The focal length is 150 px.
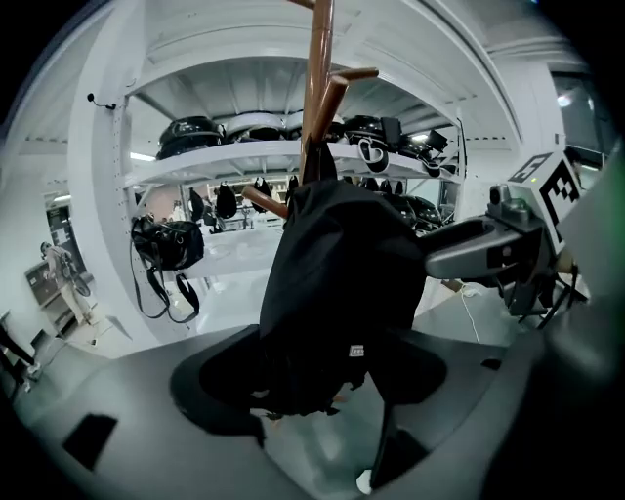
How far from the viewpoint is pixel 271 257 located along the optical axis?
0.605 meters

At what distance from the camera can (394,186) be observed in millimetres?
1333

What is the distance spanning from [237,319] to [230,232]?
619 mm

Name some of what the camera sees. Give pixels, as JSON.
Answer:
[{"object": "backpack", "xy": [338, 293]}]

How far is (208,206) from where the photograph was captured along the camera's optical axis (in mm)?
4012

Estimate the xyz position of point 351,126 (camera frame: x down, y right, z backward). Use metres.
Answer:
(-0.645, 0.198, -0.624)

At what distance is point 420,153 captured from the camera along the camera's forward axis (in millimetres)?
655

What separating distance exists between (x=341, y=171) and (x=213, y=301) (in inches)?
54.02

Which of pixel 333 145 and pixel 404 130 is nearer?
pixel 333 145

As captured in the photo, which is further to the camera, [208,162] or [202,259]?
[202,259]

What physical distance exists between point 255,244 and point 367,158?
665 millimetres

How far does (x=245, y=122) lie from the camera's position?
45.4 centimetres

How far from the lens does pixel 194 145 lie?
1.333 ft

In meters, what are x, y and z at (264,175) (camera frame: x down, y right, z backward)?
(-0.542, -0.353, -0.973)

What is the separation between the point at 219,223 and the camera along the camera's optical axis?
426.3cm

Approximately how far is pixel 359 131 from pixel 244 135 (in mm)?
523

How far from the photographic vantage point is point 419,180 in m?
1.170

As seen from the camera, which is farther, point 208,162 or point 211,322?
point 211,322
